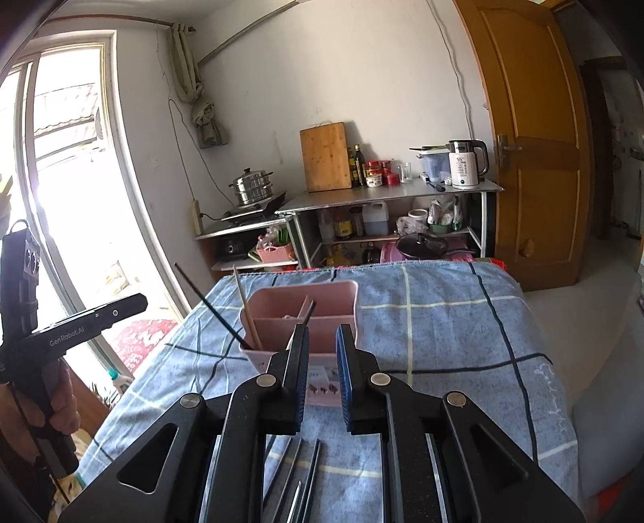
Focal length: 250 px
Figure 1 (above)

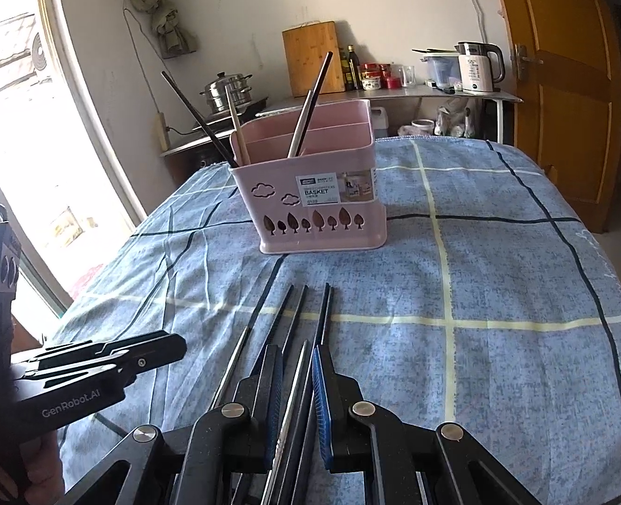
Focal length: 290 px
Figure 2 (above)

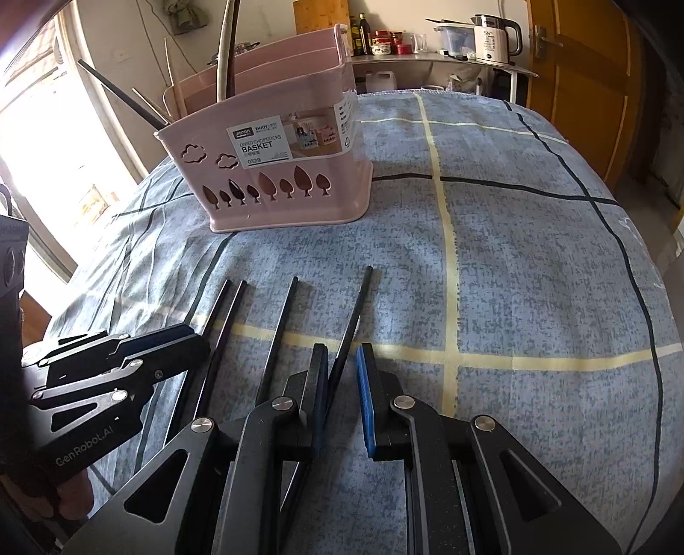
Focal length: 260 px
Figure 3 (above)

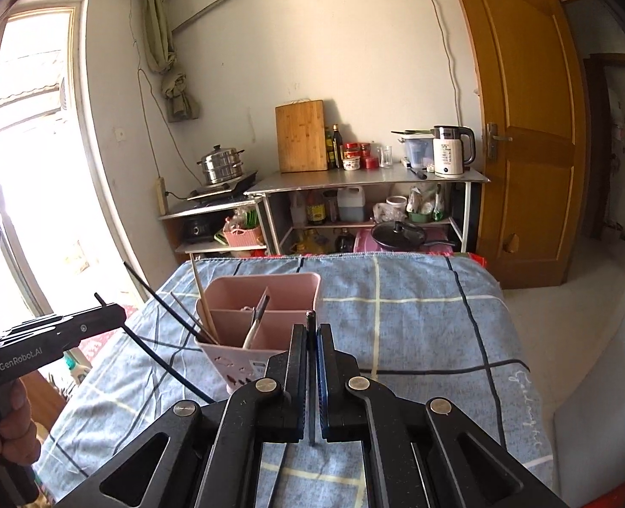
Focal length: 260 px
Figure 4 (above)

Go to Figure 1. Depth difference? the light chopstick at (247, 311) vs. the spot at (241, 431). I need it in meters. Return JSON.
{"estimate_m": 0.256}
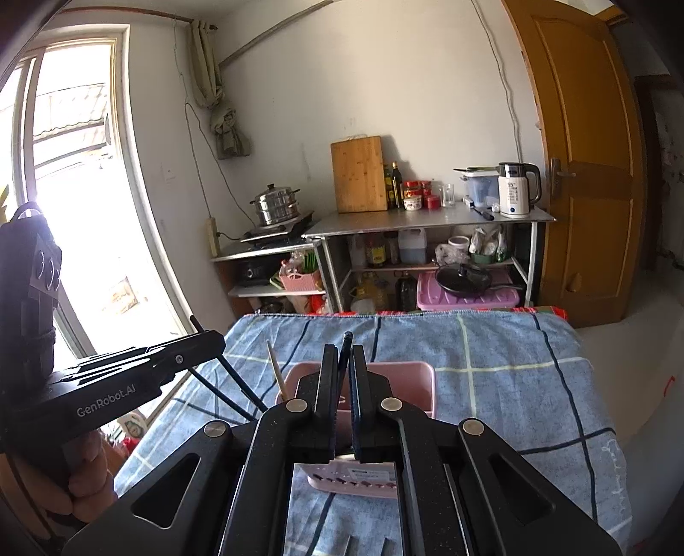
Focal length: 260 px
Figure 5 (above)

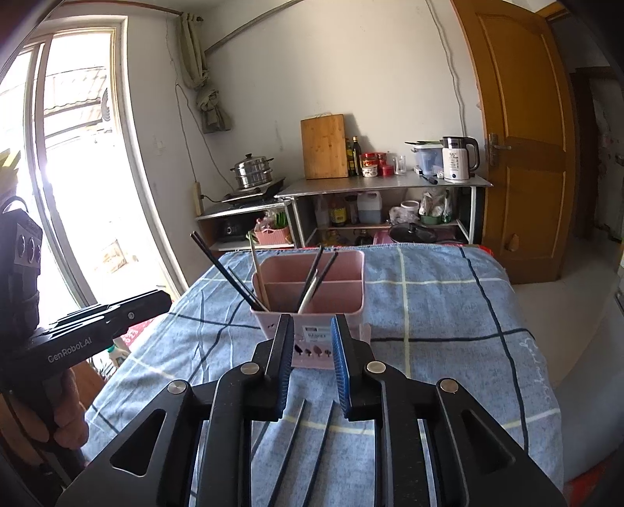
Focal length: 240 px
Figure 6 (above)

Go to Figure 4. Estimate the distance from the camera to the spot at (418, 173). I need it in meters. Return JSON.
{"estimate_m": 1.110}
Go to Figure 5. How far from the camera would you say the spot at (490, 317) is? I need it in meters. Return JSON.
{"estimate_m": 0.459}
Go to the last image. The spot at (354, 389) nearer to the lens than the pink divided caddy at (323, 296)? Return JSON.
{"estimate": true}
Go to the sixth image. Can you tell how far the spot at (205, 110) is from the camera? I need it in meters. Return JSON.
{"estimate_m": 1.450}
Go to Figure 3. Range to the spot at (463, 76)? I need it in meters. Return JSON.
{"estimate_m": 0.866}
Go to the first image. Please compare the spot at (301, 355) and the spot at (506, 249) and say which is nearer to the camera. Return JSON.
{"estimate": "spot at (301, 355)"}
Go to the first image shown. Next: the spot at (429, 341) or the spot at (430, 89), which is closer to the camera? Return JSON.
{"estimate": "spot at (429, 341)"}
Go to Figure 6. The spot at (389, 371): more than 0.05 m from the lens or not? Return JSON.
{"estimate": true}
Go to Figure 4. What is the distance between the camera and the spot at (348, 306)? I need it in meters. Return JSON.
{"estimate_m": 0.453}
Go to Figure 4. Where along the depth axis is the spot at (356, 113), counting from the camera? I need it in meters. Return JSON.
{"estimate_m": 1.394}
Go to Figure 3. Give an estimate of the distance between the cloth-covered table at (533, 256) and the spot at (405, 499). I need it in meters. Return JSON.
{"estimate_m": 0.156}
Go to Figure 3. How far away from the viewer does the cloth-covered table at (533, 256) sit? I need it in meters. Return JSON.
{"estimate_m": 0.135}
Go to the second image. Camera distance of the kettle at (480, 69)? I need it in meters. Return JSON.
{"estimate_m": 0.835}
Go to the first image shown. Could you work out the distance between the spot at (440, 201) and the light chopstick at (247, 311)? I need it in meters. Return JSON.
{"estimate_m": 1.339}
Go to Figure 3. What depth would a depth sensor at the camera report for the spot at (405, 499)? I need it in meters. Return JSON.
{"estimate_m": 0.082}
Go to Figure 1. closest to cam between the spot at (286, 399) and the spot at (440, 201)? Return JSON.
{"estimate": "spot at (286, 399)"}
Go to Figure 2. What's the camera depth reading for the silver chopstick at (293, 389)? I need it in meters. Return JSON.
{"estimate_m": 0.189}
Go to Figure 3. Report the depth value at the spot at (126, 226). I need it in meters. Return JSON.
{"estimate_m": 0.288}
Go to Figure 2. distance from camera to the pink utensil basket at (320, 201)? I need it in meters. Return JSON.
{"estimate_m": 0.282}
